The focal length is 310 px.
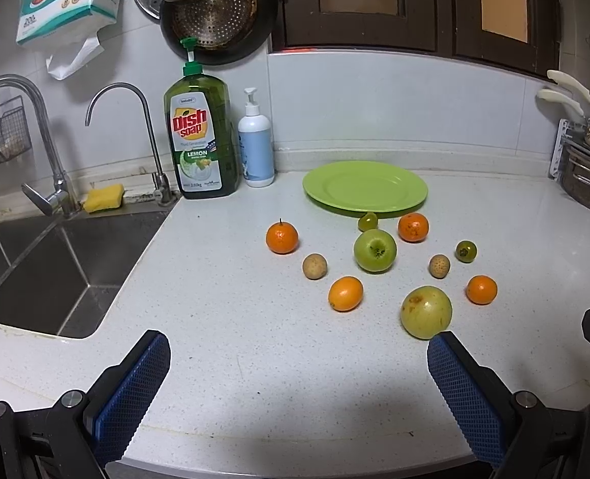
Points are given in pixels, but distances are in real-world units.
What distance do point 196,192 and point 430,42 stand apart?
596 millimetres

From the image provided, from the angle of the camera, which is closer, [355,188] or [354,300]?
[354,300]

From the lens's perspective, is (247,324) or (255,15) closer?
(247,324)

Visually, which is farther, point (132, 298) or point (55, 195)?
point (55, 195)

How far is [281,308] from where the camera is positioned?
0.320m

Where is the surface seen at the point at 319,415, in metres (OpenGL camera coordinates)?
(0.019, -0.137, -0.215)

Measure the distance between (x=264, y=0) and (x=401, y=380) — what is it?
60.1 cm

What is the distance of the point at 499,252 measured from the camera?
0.373m

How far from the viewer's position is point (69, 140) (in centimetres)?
60.4

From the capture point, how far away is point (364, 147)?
62.5 centimetres

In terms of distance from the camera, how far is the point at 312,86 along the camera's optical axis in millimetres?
562

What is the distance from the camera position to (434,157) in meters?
0.618

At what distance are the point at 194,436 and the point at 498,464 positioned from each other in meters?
0.221

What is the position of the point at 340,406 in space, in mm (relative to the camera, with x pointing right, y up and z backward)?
(36, -133, -221)

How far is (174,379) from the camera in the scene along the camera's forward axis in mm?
245

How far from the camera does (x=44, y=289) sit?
1.728 ft

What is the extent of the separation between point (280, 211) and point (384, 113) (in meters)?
0.311

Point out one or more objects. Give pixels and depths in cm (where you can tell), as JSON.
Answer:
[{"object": "yellow-green apple", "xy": [426, 311], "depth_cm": 25.0}, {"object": "dish soap bottle", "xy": [199, 144], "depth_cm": 49.8}, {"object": "green plate", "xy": [365, 188], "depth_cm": 54.8}, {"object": "white table", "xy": [252, 357], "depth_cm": 26.8}, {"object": "sink", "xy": [28, 270]}, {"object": "green apple", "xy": [375, 250], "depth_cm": 33.9}]
